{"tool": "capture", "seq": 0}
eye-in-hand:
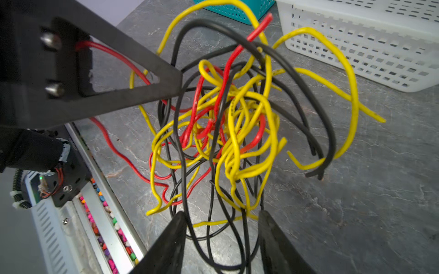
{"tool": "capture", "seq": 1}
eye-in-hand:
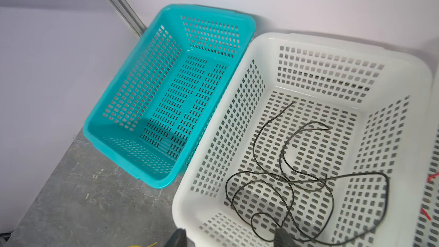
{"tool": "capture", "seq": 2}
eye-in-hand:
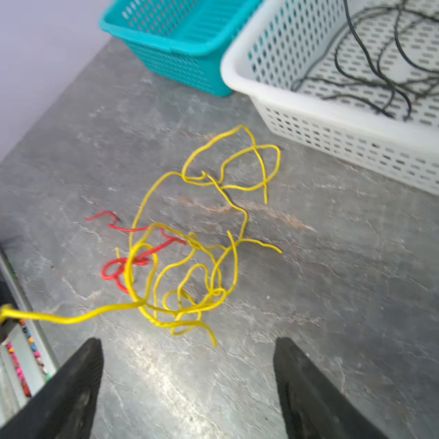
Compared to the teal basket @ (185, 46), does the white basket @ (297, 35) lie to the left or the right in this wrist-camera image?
Right
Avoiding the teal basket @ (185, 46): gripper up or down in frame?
Down
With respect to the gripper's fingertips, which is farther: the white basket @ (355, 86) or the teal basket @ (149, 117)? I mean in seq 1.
The teal basket
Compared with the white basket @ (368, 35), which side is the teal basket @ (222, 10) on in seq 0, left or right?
Left
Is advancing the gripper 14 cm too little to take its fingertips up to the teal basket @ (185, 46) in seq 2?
Yes
